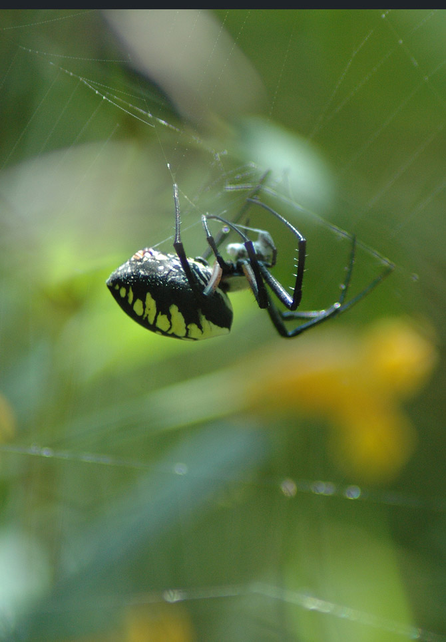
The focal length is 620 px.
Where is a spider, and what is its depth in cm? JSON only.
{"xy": [208, 287], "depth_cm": 9.8}
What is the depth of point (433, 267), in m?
0.129
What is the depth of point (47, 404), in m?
0.118
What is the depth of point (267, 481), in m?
0.145
